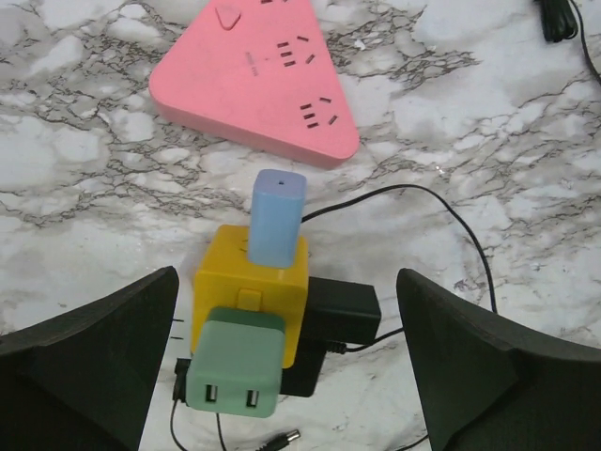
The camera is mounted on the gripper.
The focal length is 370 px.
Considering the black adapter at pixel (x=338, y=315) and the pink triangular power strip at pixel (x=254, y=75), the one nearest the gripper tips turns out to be the black adapter.
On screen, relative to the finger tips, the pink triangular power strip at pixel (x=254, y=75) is higher.
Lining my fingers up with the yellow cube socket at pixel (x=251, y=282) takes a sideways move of 0.8 inches left.
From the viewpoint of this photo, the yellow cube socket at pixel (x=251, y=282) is 7.5 inches away.
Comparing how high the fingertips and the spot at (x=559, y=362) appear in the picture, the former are higher.
